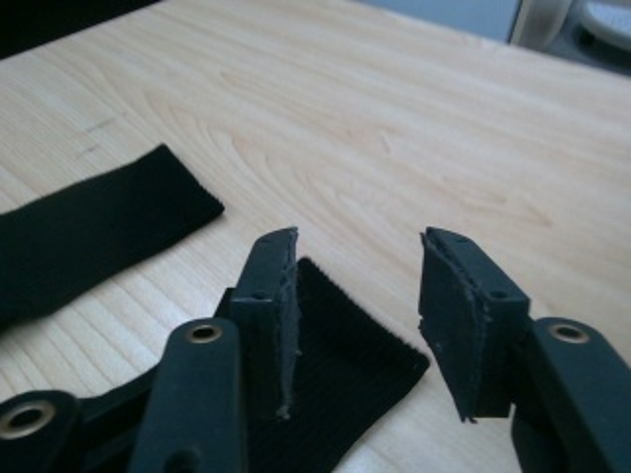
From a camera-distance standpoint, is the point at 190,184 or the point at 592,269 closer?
the point at 592,269

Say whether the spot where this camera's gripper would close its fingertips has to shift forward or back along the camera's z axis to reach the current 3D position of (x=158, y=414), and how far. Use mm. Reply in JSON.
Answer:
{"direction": "back", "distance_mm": 59}

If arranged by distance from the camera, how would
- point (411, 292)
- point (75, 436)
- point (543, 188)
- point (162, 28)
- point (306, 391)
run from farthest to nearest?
point (162, 28) > point (543, 188) > point (411, 292) > point (306, 391) > point (75, 436)

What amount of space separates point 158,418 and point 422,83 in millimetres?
312

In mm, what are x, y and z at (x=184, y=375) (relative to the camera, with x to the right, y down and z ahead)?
(-18, 19, 60)

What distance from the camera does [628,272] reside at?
196mm

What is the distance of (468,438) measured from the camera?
0.150 metres

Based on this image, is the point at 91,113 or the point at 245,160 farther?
the point at 91,113

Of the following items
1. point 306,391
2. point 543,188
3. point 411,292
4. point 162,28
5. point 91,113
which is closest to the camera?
point 306,391

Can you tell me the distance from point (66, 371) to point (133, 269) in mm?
53

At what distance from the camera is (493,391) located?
0.252 ft

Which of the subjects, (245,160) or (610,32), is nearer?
(245,160)

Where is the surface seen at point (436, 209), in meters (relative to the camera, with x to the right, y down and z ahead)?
(0.065, -0.014, 0.227)

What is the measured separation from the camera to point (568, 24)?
1.622 m

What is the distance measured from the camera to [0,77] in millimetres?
335

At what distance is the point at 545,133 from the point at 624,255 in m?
0.102

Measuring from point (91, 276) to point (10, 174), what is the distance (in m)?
0.108

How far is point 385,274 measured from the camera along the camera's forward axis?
0.200 meters

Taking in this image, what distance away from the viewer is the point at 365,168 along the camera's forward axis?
251 mm

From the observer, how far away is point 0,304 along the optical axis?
7.47 inches

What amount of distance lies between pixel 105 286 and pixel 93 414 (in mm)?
153

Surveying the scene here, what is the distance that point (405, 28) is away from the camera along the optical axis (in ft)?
1.249

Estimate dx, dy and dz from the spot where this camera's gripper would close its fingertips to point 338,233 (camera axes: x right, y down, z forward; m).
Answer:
(0.000, -0.008, 0.105)

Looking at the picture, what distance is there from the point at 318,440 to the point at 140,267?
0.381ft

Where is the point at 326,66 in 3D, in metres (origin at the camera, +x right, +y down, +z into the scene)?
(0.009, -0.134, 0.337)

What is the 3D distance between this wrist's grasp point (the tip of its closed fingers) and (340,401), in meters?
0.073

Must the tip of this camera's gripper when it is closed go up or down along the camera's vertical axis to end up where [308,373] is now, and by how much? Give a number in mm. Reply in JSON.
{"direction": "down", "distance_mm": 47}
